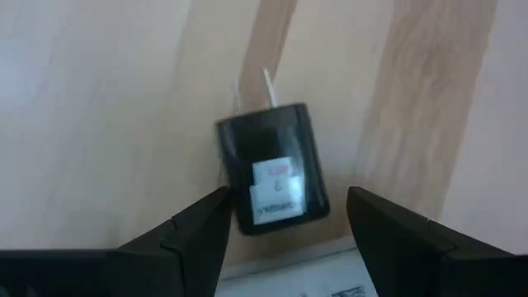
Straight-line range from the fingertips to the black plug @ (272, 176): 31 mm.
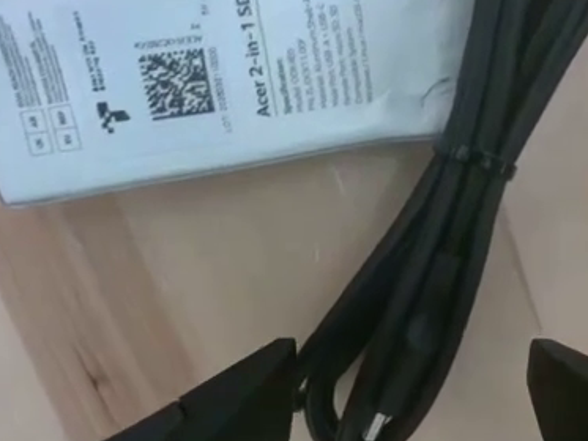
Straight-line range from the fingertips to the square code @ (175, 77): 76 mm.
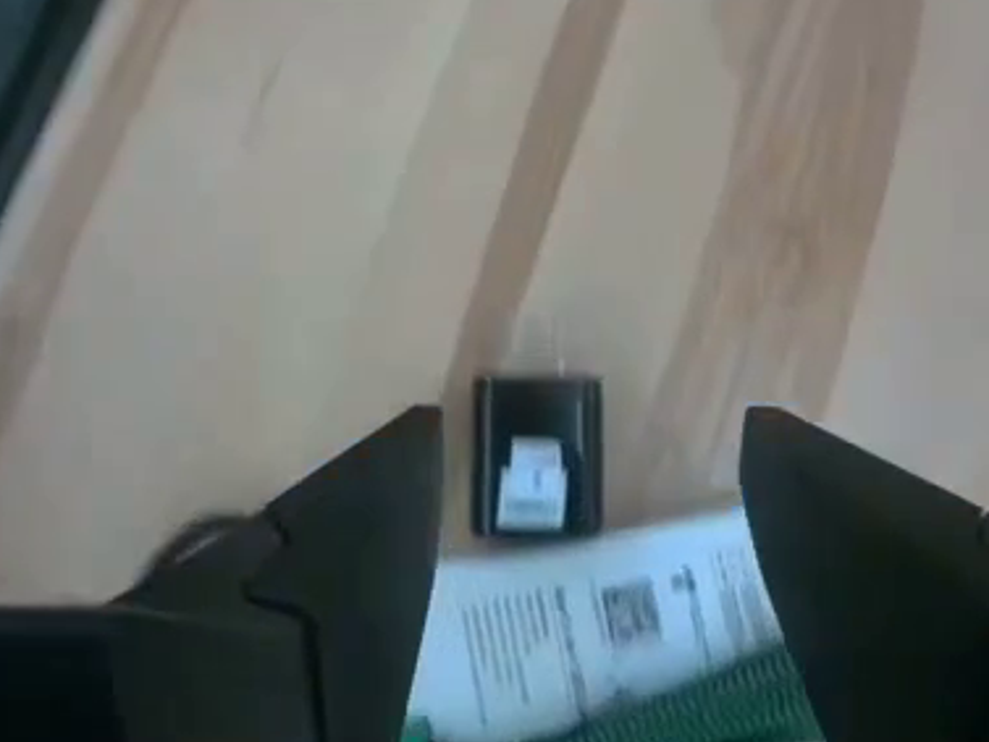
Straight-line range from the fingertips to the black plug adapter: 90 mm.
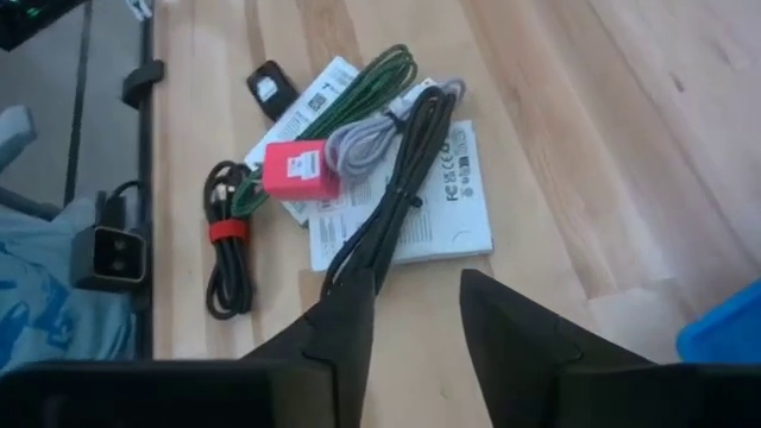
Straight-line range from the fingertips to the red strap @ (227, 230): 215 mm.
